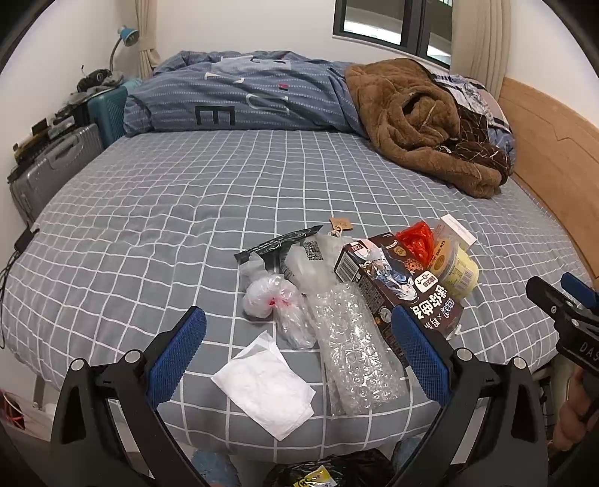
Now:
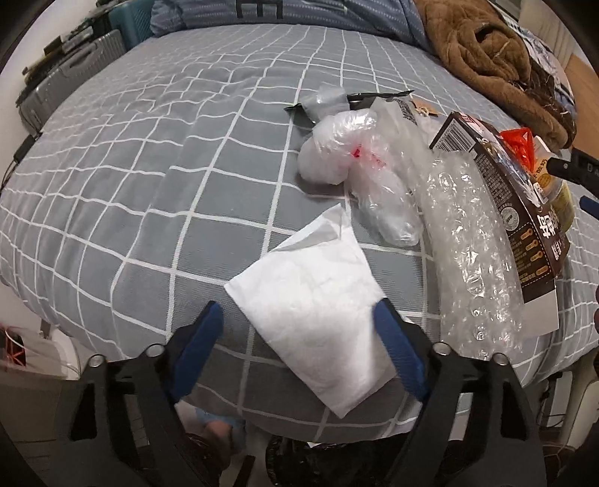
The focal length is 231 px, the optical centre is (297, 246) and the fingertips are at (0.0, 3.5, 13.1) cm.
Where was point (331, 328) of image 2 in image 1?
[266, 395]
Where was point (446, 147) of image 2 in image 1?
[342, 270]
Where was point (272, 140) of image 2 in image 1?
[227, 284]
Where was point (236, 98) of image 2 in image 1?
[201, 246]
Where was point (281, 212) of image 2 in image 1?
[236, 336]
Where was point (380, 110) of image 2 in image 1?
[291, 260]
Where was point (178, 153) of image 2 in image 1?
[168, 292]
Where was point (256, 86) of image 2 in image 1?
[214, 230]
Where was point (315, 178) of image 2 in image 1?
[253, 315]
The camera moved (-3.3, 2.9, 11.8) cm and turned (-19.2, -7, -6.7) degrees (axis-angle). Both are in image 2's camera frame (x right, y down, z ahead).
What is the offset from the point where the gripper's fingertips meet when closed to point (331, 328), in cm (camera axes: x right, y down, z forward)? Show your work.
Same point in image 1: (266, 395)
Lens distortion: too large to triangulate
Depth: about 11.2 cm
Right of the camera: about 1.7 cm
Down from the camera: about 4.2 cm
From the fingertips = (right, down, depth) - fingertips = (1.7, 4.2, 11.2) - (0.0, 3.5, 13.1) = (1.7, 0.7, -1.9) cm
Between the fingers? yes
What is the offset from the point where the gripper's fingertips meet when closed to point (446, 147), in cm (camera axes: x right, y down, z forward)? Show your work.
Same point in image 1: (342, 270)
Lens distortion: too large to triangulate
Depth: about 15.0 cm
Right of the camera: about 12.4 cm
Down from the camera: about -8.3 cm
From the fingertips = (right, down, depth) - fingertips = (12.4, -8.3, 15.0) - (0.0, 3.5, 13.1) = (12.4, -11.8, 1.9) cm
Between the fingers? no
